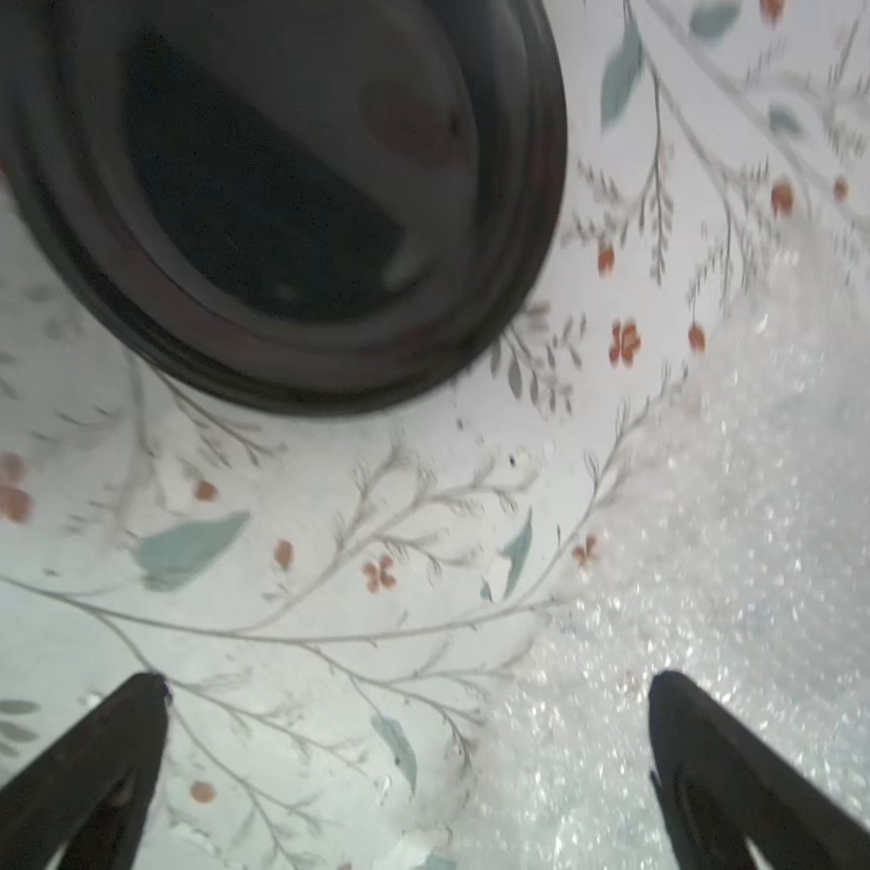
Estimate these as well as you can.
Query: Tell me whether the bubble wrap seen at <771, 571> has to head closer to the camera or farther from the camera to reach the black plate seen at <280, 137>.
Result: closer
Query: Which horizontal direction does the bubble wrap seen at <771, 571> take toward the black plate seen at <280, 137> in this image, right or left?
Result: left
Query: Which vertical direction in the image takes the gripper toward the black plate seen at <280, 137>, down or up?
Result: up
